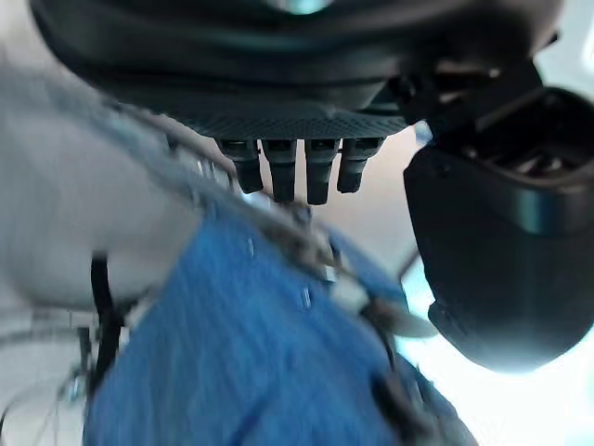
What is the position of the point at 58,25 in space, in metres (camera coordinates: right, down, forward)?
(-0.042, -0.034, 0.046)

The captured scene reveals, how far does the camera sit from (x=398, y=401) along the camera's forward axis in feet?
0.688

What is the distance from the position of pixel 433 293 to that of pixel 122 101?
0.099 m

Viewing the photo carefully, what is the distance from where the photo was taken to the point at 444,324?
91 millimetres

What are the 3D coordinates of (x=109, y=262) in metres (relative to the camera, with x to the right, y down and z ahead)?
(-0.558, 0.087, 0.781)

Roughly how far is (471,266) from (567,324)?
0.076ft

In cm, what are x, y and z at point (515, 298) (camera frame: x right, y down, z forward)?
(4.7, 1.5, 6.3)

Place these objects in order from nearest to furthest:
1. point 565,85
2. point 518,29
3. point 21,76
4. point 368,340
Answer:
1. point 518,29
2. point 368,340
3. point 565,85
4. point 21,76

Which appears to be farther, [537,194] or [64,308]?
[64,308]

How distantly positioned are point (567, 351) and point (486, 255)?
0.036 metres

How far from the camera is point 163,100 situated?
0.061 m

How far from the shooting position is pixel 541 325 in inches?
2.55

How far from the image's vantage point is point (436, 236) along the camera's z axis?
7.5 cm

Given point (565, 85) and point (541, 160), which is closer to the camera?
point (541, 160)

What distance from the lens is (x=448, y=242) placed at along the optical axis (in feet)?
0.235

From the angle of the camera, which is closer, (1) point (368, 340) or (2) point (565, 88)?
(2) point (565, 88)

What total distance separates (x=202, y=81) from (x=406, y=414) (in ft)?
0.775

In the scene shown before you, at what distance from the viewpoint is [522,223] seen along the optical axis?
0.052m

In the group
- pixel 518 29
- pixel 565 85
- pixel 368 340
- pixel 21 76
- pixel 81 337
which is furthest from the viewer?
pixel 81 337

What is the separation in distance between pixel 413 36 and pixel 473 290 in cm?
5.9

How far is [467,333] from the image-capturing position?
8.3cm

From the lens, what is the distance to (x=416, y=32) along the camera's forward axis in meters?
0.046
